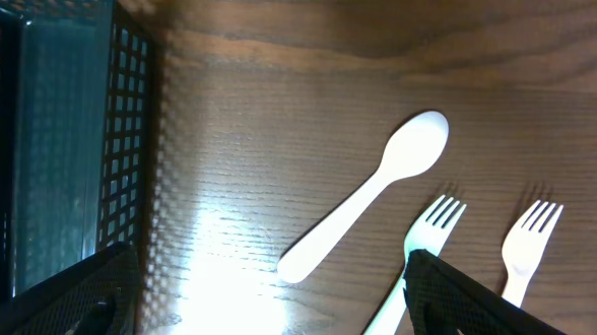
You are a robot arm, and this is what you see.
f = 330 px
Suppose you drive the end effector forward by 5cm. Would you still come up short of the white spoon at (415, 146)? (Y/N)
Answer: Y
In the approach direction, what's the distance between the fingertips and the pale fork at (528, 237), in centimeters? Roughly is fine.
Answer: 11cm
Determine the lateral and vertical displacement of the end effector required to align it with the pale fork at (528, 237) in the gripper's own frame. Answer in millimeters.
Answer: right 179mm, down 77mm
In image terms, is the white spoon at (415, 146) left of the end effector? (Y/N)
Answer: N
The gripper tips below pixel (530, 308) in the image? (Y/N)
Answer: N
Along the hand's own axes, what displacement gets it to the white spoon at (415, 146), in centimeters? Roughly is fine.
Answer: right 10cm, down 2cm, forward 14cm
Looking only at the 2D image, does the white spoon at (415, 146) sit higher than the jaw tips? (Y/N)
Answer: Y
